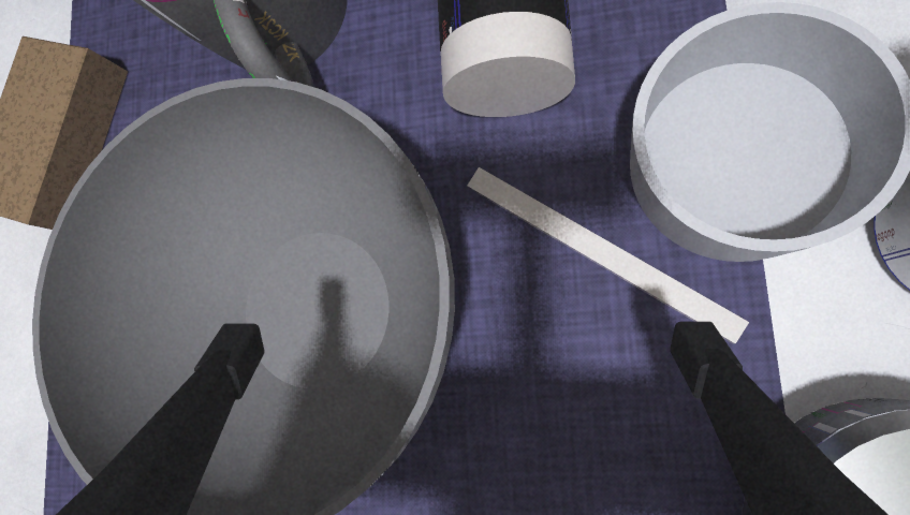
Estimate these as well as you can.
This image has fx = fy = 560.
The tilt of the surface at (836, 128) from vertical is 90 deg.
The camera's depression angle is 75 deg.
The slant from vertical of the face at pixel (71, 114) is 1 deg.
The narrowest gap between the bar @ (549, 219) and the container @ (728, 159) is 1.2cm.
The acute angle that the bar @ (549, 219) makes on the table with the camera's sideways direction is 33 deg.
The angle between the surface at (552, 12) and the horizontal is 49 deg.
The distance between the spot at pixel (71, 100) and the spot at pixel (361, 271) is 14.8cm.
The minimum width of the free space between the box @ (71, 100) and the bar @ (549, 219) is 17.4cm.
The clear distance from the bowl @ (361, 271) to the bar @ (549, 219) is 3.0cm.
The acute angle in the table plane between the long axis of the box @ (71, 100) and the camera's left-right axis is 74 deg.
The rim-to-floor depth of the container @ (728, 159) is 2.8cm.
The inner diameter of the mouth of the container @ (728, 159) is 6.8cm.
